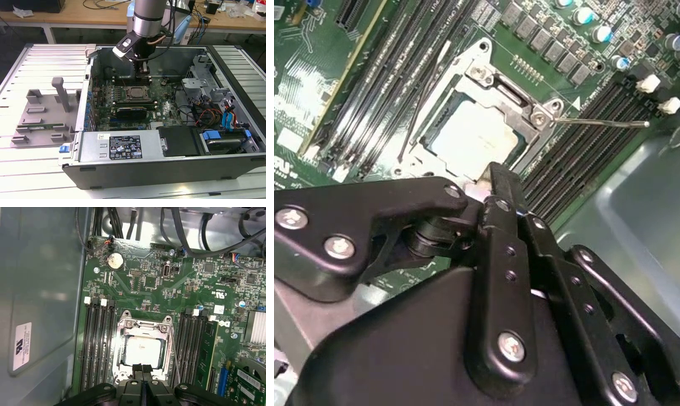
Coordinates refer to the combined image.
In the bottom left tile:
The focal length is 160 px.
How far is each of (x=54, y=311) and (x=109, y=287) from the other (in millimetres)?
84

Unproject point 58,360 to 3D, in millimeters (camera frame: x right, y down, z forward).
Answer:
(-83, 58, 183)

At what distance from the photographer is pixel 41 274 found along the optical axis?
125 mm

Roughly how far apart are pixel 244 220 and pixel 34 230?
0.863 feet

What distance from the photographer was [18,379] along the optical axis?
0.114 m

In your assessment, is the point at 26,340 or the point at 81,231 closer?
the point at 26,340

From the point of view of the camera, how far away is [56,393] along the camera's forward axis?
0.194m

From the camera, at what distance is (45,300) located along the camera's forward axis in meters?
0.137

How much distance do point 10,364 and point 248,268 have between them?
0.274 metres

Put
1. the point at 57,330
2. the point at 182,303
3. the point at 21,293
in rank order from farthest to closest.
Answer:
the point at 182,303 > the point at 57,330 > the point at 21,293

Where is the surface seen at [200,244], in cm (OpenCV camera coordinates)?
(9.4, -8.9, 22.8)

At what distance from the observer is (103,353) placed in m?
0.226

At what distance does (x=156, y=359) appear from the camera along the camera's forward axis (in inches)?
8.71

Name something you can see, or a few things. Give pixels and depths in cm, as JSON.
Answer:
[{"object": "cpu", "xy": [143, 350], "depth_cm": 21.9}, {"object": "green motherboard", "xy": [137, 282], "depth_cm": 22.1}, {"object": "case wall", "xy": [37, 289], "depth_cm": 12.3}, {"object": "green memory stick", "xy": [205, 352], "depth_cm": 20.9}]

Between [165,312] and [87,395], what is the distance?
154 millimetres

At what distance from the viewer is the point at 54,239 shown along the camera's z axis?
138mm

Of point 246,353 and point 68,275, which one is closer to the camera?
point 68,275

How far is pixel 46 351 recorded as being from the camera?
151mm
